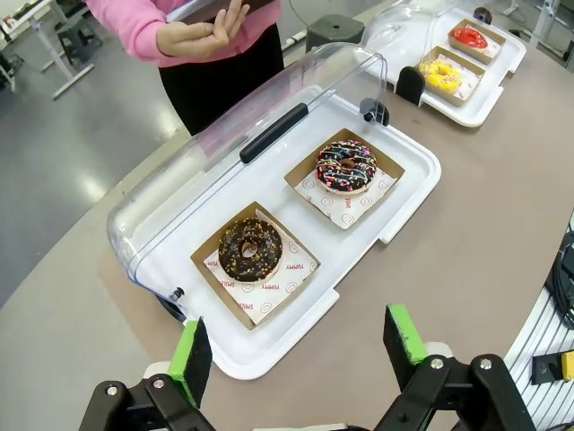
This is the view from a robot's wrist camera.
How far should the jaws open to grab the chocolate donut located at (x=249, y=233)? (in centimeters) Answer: 9.1
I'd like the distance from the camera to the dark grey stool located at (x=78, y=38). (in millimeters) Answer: 2353
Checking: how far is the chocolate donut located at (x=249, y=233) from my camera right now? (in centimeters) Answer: 46.1
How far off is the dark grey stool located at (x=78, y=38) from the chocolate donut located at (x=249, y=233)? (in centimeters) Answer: 328.2
